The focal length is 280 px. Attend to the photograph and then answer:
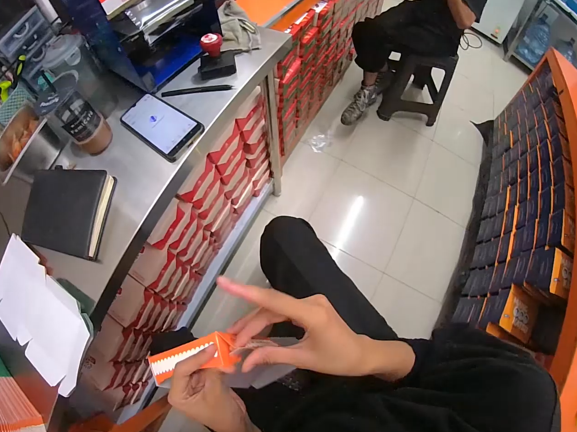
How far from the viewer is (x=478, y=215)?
1.11m

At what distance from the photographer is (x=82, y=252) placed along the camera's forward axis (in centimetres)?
33.5

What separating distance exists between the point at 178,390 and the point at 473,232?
1.32 meters

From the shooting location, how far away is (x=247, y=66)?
0.46 m

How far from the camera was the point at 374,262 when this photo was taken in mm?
1208

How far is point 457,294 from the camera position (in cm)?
97.3

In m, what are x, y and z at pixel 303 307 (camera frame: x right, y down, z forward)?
(0.013, 0.076, 0.226)

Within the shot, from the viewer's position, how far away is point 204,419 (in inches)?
8.60

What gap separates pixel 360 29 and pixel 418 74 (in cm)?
86.1

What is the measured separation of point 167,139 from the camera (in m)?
0.40

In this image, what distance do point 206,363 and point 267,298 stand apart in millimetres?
93

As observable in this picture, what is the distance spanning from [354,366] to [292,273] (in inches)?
13.28

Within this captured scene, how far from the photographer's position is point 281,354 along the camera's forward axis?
23.0cm

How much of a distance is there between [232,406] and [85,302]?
275mm

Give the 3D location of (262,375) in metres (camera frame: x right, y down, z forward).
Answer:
(-0.045, 0.294, 0.456)

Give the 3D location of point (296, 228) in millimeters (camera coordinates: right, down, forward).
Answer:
(18, 27, 631)

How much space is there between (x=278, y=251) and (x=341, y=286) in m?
0.16

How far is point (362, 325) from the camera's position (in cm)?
51.8
